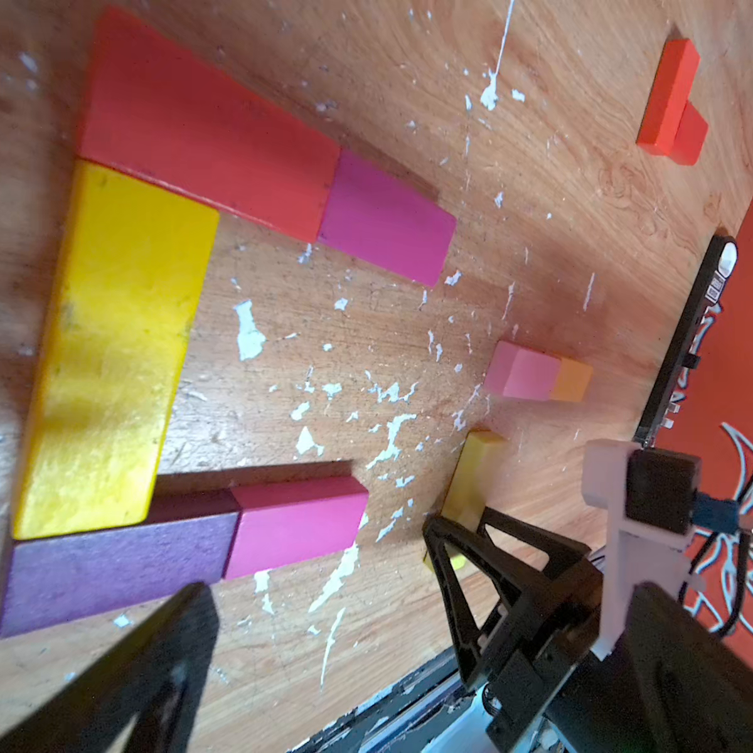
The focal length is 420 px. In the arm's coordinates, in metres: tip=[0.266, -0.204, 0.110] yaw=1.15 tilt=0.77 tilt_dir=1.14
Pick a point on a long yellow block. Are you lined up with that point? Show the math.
Long yellow block: at (138, 233)
Spot straight below the gripper: (242, 425)
Gap right in the image ≈ -0.019 m
Gap up in the image ≈ 0.068 m
Image right, in the arm's axes = (cos(yaw), sin(yaw)) = (cos(1.15), sin(1.15)) = (0.408, 0.913)
Image up, in the arm's axes = (-sin(yaw), cos(yaw)) = (-0.913, 0.408)
Move = gap right × image right + gap up × image up = -0.019 × (0.408, 0.913) + 0.068 × (-0.913, 0.408) = (-0.070, 0.010) m
Target = tip + move = (0.266, -0.204) + (-0.070, 0.010) = (0.196, -0.194) m
Distance to move = √((-0.070)² + 0.010²) = 0.071 m
Lined up (within 0.02 m)? 0.071 ≥ 0.02, so no
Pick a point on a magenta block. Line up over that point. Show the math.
Magenta block: at (523, 372)
Spot straight below the gripper: (242, 425)
Gap right in the image ≈ 0.157 m
Gap up in the image ≈ -0.032 m (measured in the arm's xy plane; from this camera angle, the point appears above the landing spot)
Image right, in the arm's axes = (cos(yaw), sin(yaw)) = (cos(1.15), sin(1.15)) = (0.408, 0.913)
Image up, in the arm's axes = (-sin(yaw), cos(yaw)) = (-0.913, 0.408)
Move = gap right × image right + gap up × image up = 0.157 × (0.408, 0.913) + (-0.032) × (-0.913, 0.408) = (0.093, 0.130) m
Target = tip + move = (0.266, -0.204) + (0.093, 0.130) = (0.359, -0.074) m
Distance to move = √(0.093² + 0.130²) = 0.160 m
Lined up already (within 0.02 m)? 0.160 ≥ 0.02, so no
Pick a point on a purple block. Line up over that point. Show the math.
Purple block: at (75, 576)
Spot straight below the gripper: (242, 425)
Gap right in the image ≈ -0.056 m
Gap up in the image ≈ -0.014 m
Image right, in the arm's axes = (cos(yaw), sin(yaw)) = (cos(1.15), sin(1.15)) = (0.408, 0.913)
Image up, in the arm's axes = (-sin(yaw), cos(yaw)) = (-0.913, 0.408)
Move = gap right × image right + gap up × image up = -0.056 × (0.408, 0.913) + (-0.014) × (-0.913, 0.408) = (-0.010, -0.057) m
Target = tip + move = (0.266, -0.204) + (-0.010, -0.057) = (0.256, -0.261) m
Distance to move = √((-0.010)² + (-0.057)²) = 0.058 m
Lined up already (within 0.02 m)? 0.058 ≥ 0.02, so no
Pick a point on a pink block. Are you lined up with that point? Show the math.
Pink block: at (384, 226)
Spot straight below the gripper: (242, 425)
Gap right in the image ≈ 0.056 m
Gap up in the image ≈ 0.060 m
Image right, in the arm's axes = (cos(yaw), sin(yaw)) = (cos(1.15), sin(1.15)) = (0.408, 0.913)
Image up, in the arm's axes = (-sin(yaw), cos(yaw)) = (-0.913, 0.408)
Move = gap right × image right + gap up × image up = 0.056 × (0.408, 0.913) + 0.060 × (-0.913, 0.408) = (-0.032, 0.076) m
Target = tip + move = (0.266, -0.204) + (-0.032, 0.076) = (0.234, -0.128) m
Distance to move = √((-0.032)² + 0.076²) = 0.082 m
Lined up (within 0.02 m)? 0.082 ≥ 0.02, so no
